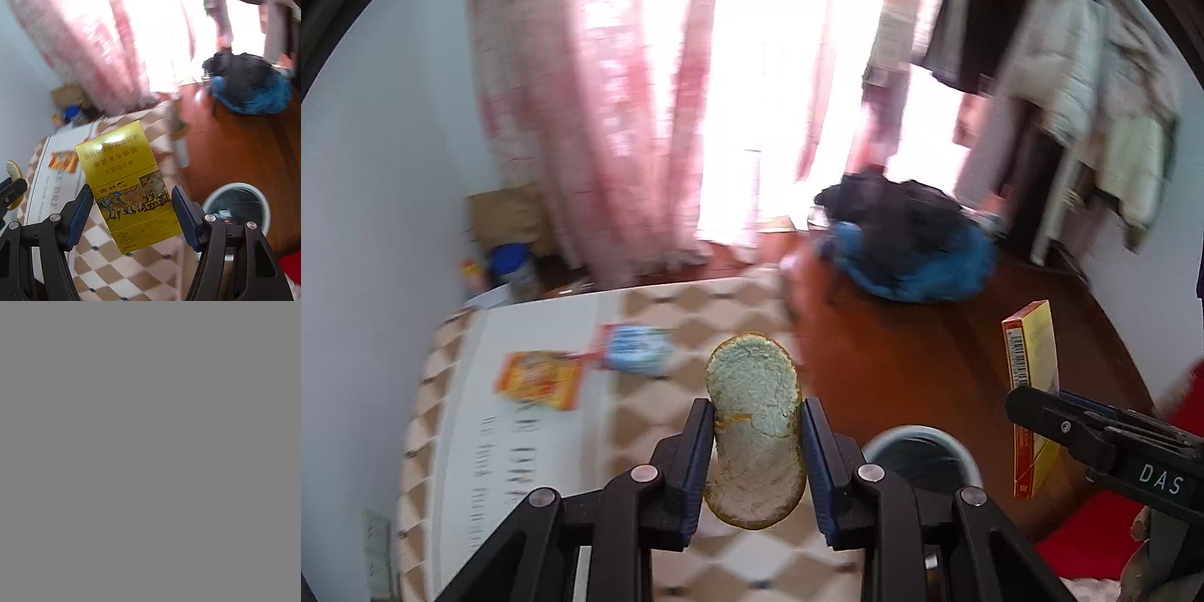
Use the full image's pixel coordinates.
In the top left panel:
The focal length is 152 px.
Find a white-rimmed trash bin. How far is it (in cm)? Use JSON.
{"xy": [235, 204], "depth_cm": 45.9}
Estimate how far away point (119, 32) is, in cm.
61.6
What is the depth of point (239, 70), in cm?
59.0
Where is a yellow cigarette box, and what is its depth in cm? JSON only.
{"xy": [127, 190], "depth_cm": 11.2}
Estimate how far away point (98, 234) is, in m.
0.313
